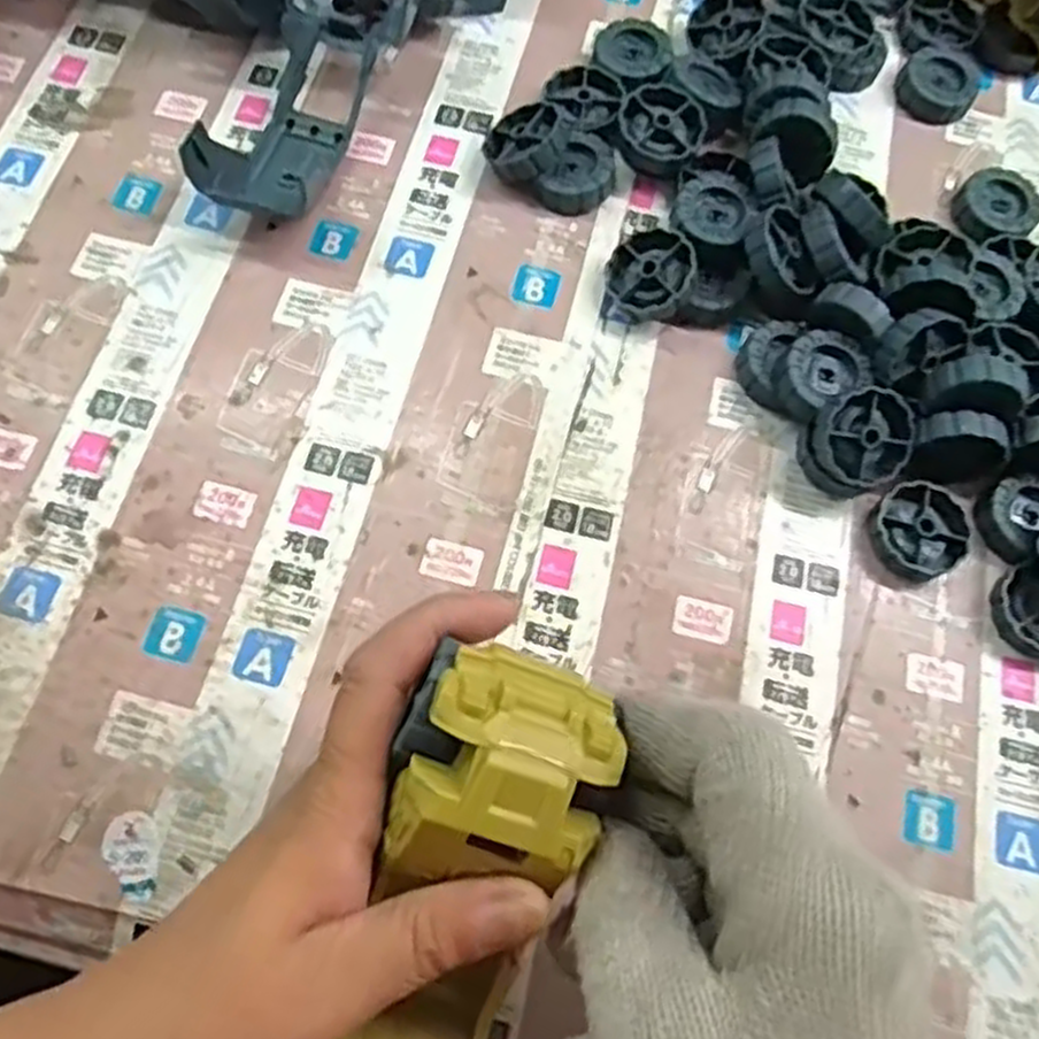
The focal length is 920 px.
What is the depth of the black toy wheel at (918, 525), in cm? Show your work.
Edges: (866, 530), (970, 530)
Actual span ≈ 4.3 cm
Span in pixels = 970 - 866 = 104 px
Distance from the camera = focal length × actual span / span in pixels = 920 × 4.3 / 104 = 38.0 cm
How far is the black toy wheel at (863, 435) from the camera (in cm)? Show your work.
Edges: (796, 444), (914, 444)
Actual span ≈ 4.8 cm
Span in pixels = 914 - 796 = 118 px
Distance from the camera = focal length × actual span / span in pixels = 920 × 4.8 / 118 = 37.4 cm
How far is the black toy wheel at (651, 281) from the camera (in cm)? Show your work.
Edges: (651, 229), (651, 322)
Actual span ≈ 4.1 cm
Span in pixels = 322 - 229 = 93 px
Distance from the camera = focal length × actual span / span in pixels = 920 × 4.1 / 93 = 40.6 cm
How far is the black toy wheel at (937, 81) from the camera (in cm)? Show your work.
Edges: (894, 85), (981, 85)
Actual span ≈ 4.4 cm
Span in pixels = 981 - 894 = 87 px
Distance from the camera = focal length × actual span / span in pixels = 920 × 4.4 / 87 = 46.5 cm
